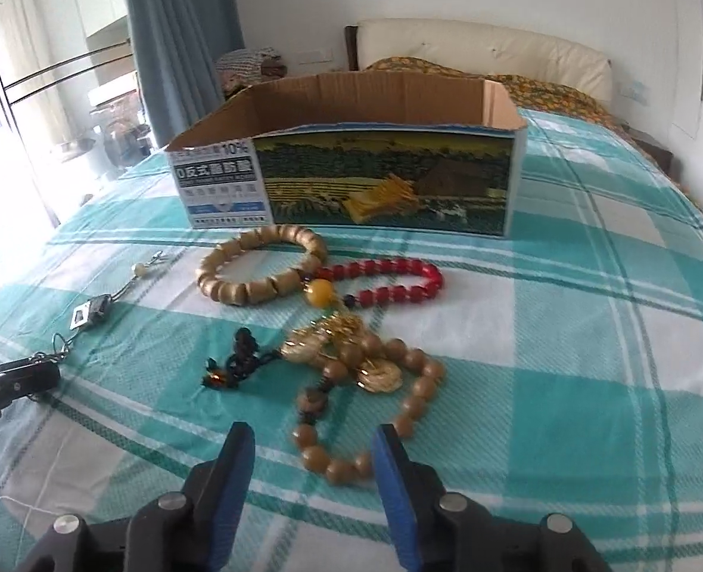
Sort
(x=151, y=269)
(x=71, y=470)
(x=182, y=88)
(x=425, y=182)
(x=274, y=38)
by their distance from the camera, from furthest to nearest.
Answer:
(x=274, y=38) → (x=182, y=88) → (x=151, y=269) → (x=425, y=182) → (x=71, y=470)

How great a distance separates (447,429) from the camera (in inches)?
5.93

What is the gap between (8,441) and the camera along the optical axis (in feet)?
0.47

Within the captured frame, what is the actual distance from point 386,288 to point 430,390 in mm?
73

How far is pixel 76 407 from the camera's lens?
166 millimetres

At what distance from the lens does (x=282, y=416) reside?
0.531ft

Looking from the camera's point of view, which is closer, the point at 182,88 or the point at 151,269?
the point at 151,269

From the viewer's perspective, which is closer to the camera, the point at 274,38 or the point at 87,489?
the point at 87,489

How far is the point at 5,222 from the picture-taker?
1.21 meters

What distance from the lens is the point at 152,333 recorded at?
0.692 ft

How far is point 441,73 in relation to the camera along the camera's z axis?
6.045ft

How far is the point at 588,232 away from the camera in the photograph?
10.70 inches

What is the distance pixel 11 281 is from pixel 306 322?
0.39 metres

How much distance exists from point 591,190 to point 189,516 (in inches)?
17.39

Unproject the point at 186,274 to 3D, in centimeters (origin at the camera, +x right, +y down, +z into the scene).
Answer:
(-12.5, -1.2, 26.0)

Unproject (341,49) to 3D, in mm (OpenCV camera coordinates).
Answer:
(-23, -1658, 2169)

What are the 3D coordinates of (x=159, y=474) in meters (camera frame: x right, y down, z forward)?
(-0.089, 0.086, 0.137)

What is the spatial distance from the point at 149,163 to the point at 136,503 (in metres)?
0.56

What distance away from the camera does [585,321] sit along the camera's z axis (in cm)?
19.4

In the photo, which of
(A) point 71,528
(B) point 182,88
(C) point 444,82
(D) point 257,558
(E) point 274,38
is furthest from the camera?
(E) point 274,38

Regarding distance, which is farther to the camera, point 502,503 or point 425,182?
point 425,182

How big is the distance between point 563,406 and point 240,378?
0.536 feet

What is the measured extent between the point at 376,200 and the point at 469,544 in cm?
23.8
